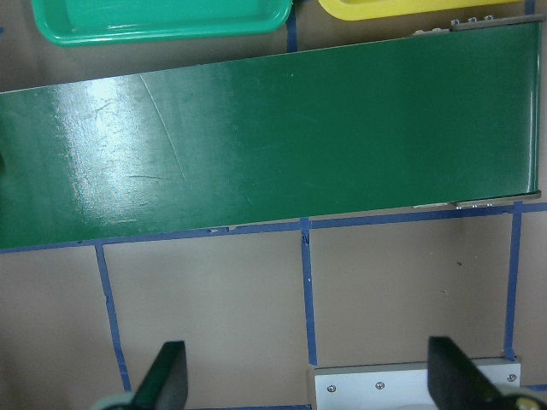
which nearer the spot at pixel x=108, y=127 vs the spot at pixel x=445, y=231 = the spot at pixel x=108, y=127
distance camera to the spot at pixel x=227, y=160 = 36.8 cm
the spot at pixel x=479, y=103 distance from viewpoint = 34.7 cm
